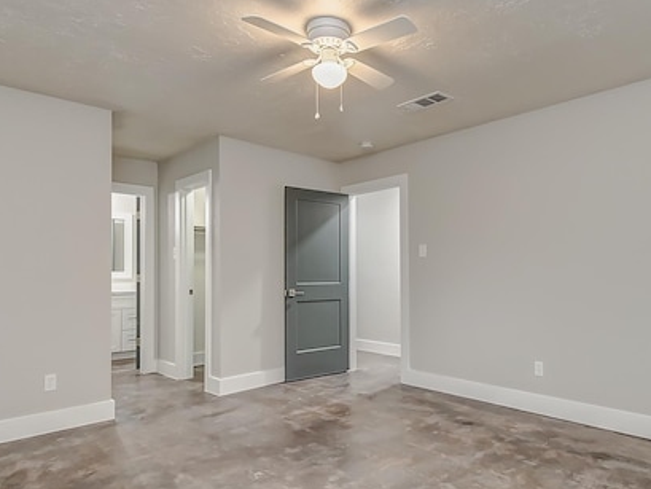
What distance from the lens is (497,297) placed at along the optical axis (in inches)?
168

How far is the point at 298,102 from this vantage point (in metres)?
3.97

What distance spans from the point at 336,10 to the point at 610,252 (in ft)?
8.79

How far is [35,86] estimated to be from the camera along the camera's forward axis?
384 cm

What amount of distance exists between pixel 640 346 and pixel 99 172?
14.8 ft

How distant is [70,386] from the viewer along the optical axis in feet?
13.1

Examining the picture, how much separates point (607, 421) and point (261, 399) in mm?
3060

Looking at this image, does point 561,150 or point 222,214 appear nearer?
point 561,150

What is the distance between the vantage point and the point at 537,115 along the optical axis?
13.1ft

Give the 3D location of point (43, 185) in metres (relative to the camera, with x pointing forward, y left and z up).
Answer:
(3.98, 2.16, 0.45)

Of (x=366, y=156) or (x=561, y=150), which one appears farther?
(x=366, y=156)

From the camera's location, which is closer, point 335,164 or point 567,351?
point 567,351

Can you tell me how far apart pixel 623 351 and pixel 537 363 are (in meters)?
0.73

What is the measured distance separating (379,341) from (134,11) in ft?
18.9

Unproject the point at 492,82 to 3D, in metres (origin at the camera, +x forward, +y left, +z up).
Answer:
(3.42, -1.25, 1.20)

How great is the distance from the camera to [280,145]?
538cm

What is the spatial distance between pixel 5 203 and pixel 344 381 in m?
3.52

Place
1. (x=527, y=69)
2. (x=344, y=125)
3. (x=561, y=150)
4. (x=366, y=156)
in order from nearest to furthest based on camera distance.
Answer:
(x=527, y=69) < (x=561, y=150) < (x=344, y=125) < (x=366, y=156)

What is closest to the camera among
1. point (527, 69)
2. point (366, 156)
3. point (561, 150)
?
point (527, 69)

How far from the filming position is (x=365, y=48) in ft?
8.89

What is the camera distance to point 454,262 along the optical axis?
467 cm

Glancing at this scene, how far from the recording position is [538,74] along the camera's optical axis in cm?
326

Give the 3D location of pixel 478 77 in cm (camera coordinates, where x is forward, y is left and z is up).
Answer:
(335, -111, 120)
